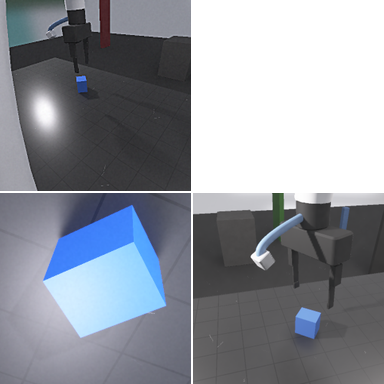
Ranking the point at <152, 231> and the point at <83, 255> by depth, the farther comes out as the point at <152, 231>.
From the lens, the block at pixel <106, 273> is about 178mm away.
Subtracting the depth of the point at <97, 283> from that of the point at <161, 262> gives 47mm.
